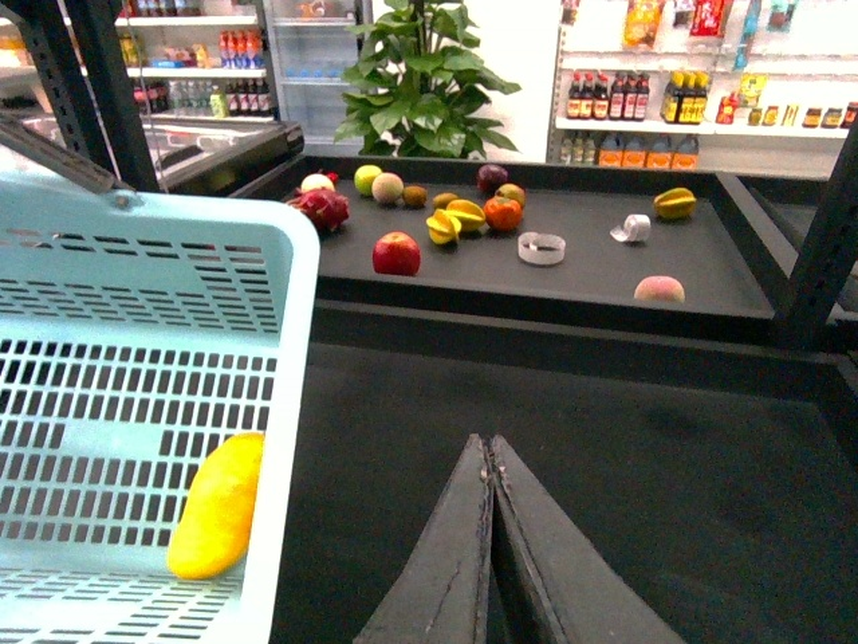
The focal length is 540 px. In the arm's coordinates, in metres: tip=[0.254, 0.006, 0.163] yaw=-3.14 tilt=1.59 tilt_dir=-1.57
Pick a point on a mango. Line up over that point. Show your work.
Mango: pixel (216, 507)
Spot straight below the gripper: below the picture
Offset right in the picture: about -0.189 m
Offset up in the picture: about 0.225 m
Picture right, in the arm's axes = (cos(yaw), sin(yaw)) = (cos(-3.14), sin(-3.14)) = (-1.000, -0.002)
Picture up, in the arm's axes = (-sin(yaw), cos(yaw)) = (0.002, -1.000)
Move = offset right * picture right + offset up * picture up = -0.189 * (-1.000, -0.002) + 0.225 * (0.002, -1.000) = (0.189, -0.225) m
New position = tip + move = (0.254, 0.006) + (0.189, -0.225) = (0.443, -0.219) m
Distance to move = sqrt(0.189^2 + (-0.225)^2) = 0.294 m
Already lined up (within 0.02 m)? 0.294 >= 0.02, so no
